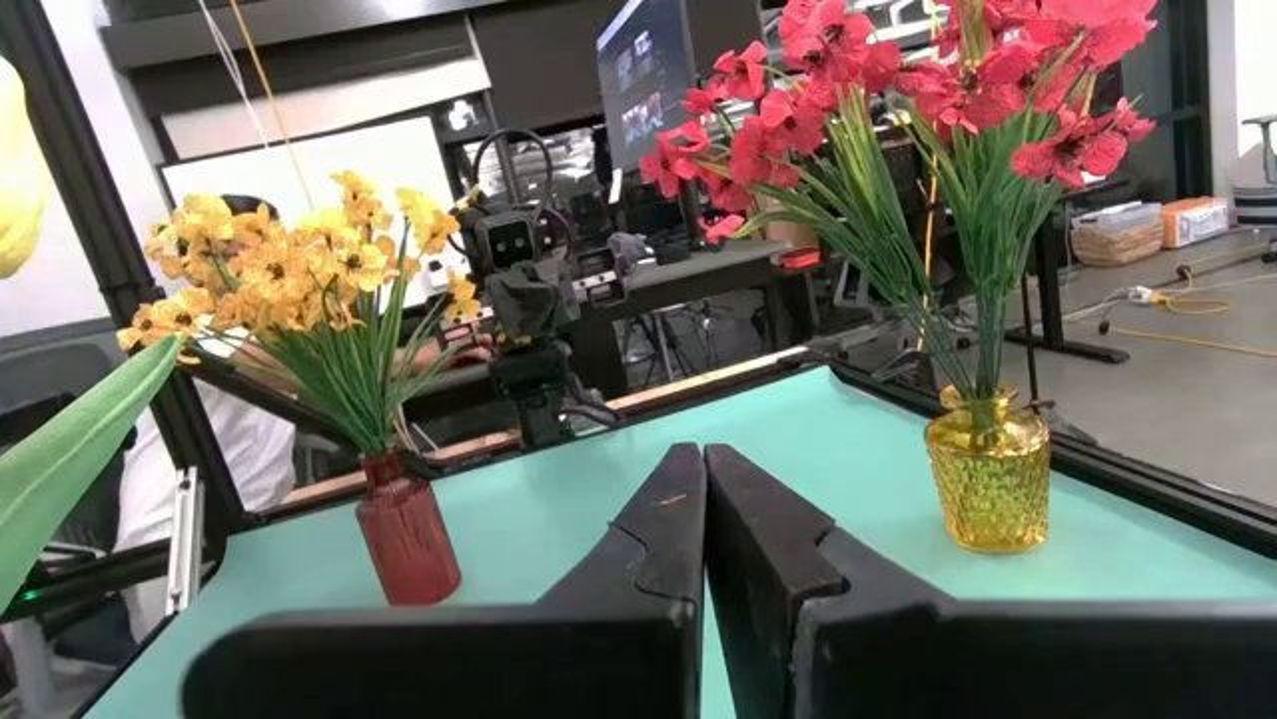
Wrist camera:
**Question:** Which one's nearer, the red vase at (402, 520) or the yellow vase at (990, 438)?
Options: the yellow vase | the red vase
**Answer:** the yellow vase

